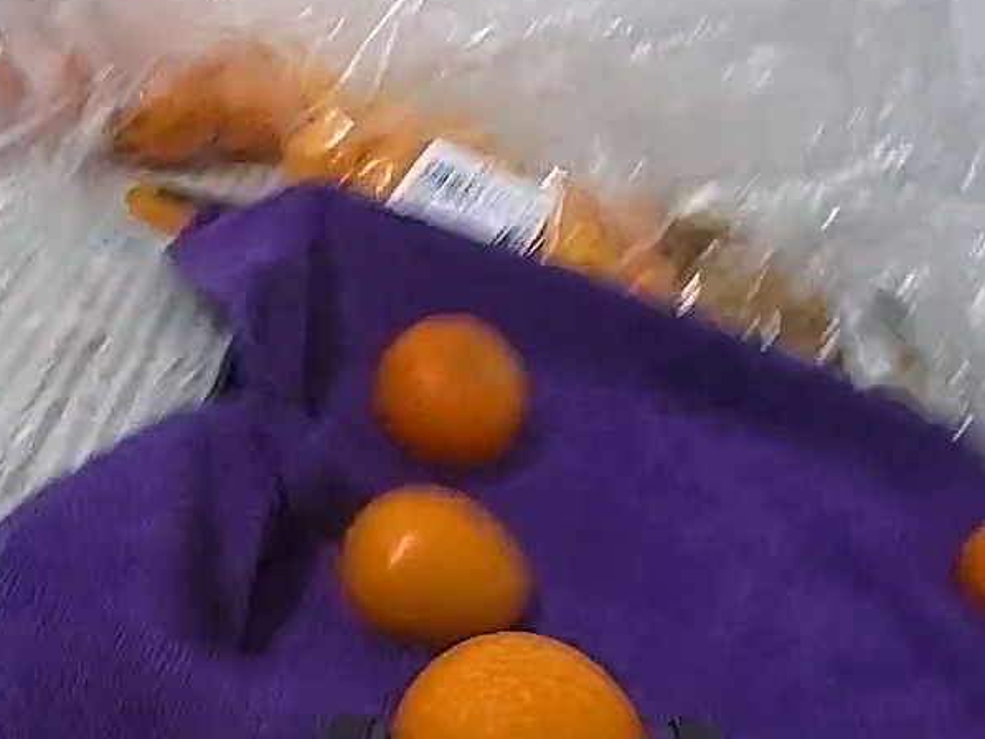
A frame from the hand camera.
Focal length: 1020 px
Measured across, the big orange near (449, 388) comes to 4.1 cm.
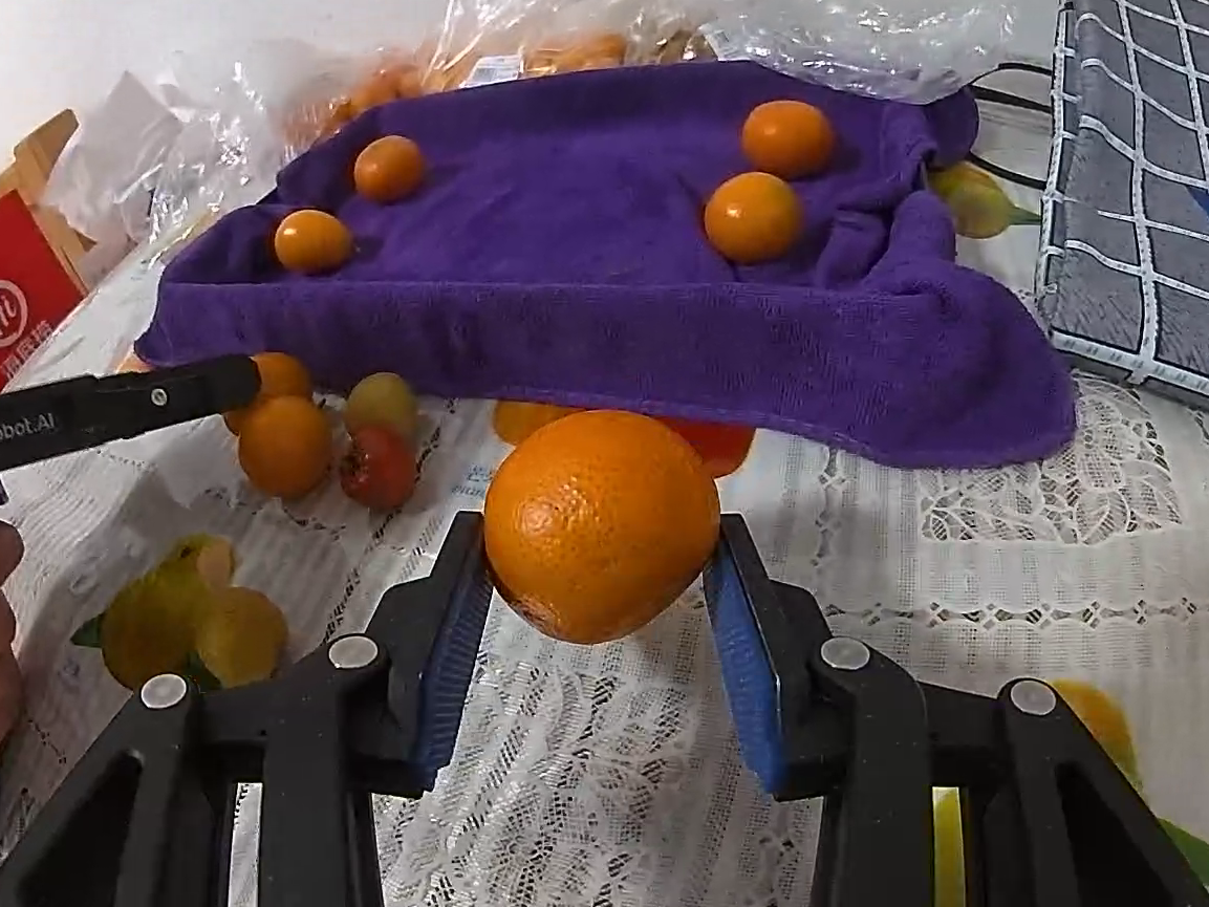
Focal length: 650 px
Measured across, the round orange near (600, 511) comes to 4.1 cm.
